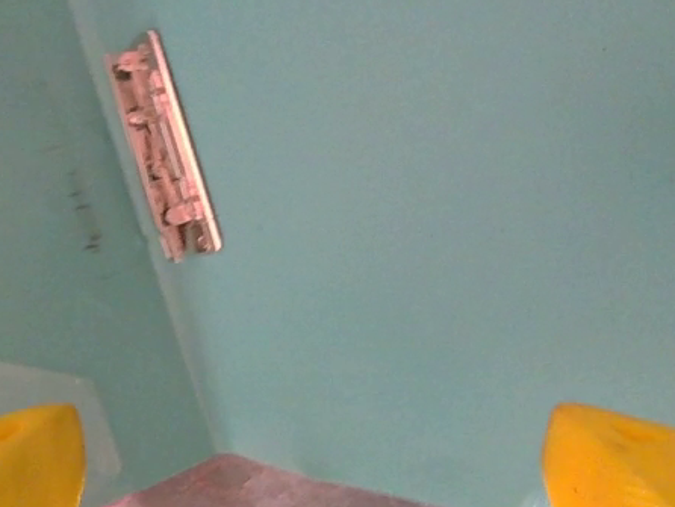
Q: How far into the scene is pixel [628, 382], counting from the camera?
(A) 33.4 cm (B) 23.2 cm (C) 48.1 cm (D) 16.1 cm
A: D
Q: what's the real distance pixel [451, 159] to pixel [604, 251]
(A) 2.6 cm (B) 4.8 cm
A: B
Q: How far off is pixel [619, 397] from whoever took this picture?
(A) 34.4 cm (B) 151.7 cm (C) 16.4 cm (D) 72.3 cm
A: C
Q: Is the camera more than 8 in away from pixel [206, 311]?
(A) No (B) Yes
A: B
